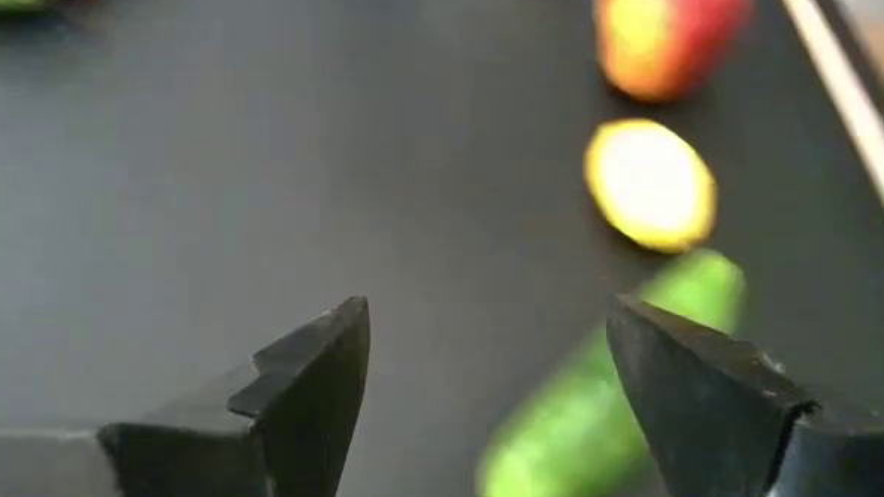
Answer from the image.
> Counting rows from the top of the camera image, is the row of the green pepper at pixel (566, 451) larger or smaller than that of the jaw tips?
larger
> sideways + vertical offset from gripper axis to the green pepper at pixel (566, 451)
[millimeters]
right 40 mm, then down 92 mm
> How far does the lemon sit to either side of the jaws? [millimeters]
right 94 mm
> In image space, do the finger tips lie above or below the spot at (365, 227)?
below
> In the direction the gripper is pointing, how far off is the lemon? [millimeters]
139 mm
